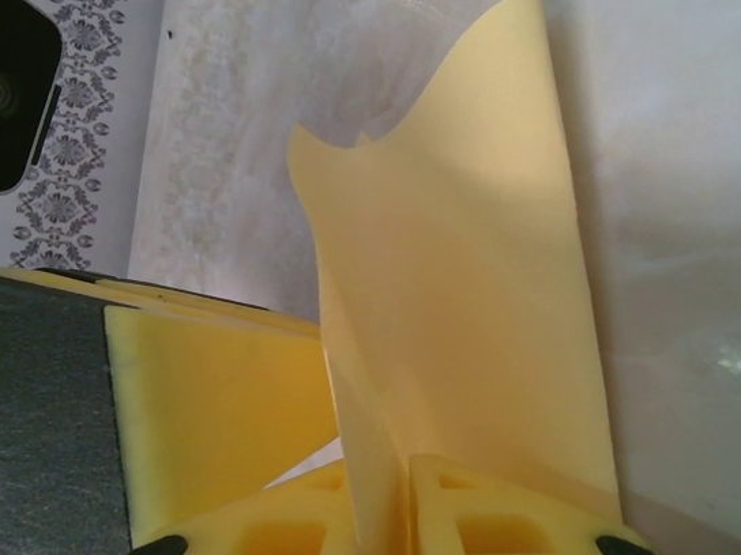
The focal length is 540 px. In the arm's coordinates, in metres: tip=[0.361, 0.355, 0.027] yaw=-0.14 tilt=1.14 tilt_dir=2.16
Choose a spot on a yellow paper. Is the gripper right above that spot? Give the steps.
Yellow paper: at (459, 336)
Where the gripper would land: (472, 475)
Gap right in the image ~ 0.003 m
Gap up in the image ~ 0.027 m
Image right, in the arm's axes = (cos(yaw), sin(yaw)) = (cos(-0.14), sin(-0.14)) = (0.990, -0.140)
Image up, in the arm's axes = (-sin(yaw), cos(yaw)) = (0.140, 0.990)
Move = gap right * image right + gap up * image up = 0.003 * (0.990, -0.140) + 0.027 * (0.140, 0.990) = (0.007, 0.026) m
Target = tip + move = (0.361, 0.355) + (0.007, 0.026) = (0.368, 0.381) m
Length of the move = sqrt(0.007**2 + 0.026**2) = 0.027 m
Lined up (within 0.02 m)? 0.027 >= 0.02, so no
